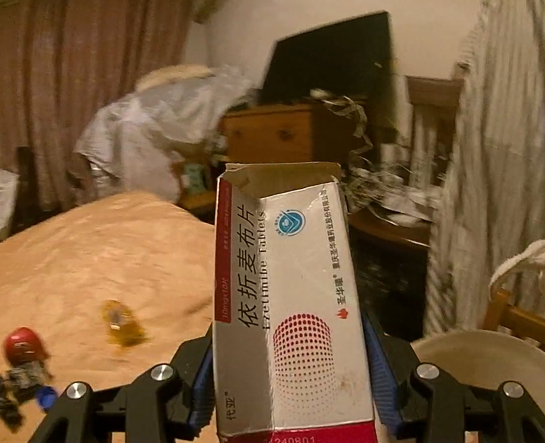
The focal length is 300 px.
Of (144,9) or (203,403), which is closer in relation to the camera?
(203,403)

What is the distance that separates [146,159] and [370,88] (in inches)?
57.71

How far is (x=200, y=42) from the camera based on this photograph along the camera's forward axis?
263.3 cm

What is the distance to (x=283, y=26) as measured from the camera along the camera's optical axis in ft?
5.79

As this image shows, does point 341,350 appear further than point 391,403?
Yes

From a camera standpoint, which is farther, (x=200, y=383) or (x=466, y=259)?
(x=466, y=259)

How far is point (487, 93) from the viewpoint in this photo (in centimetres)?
58.1

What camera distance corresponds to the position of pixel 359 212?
108.7cm

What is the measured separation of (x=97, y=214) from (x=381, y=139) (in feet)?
4.19

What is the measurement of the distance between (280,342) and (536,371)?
1.220ft

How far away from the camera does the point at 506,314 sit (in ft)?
1.15

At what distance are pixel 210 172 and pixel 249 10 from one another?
54.32 inches

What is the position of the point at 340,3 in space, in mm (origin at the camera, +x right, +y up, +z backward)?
(349, 1252, -1357)

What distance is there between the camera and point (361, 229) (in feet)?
3.25

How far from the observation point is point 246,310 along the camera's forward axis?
106 mm

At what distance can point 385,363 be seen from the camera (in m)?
0.08

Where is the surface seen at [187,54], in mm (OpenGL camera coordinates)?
(-874, 1671, -2596)

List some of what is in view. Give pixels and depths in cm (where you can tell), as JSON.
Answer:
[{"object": "peach bedspread", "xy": [74, 262], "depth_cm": 69.8}, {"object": "amber wrapper", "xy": [120, 323], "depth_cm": 39.6}, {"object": "red cap", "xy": [22, 345]}, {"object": "trash bin", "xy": [539, 360], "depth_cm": 22.8}, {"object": "blue cap", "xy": [47, 397]}]
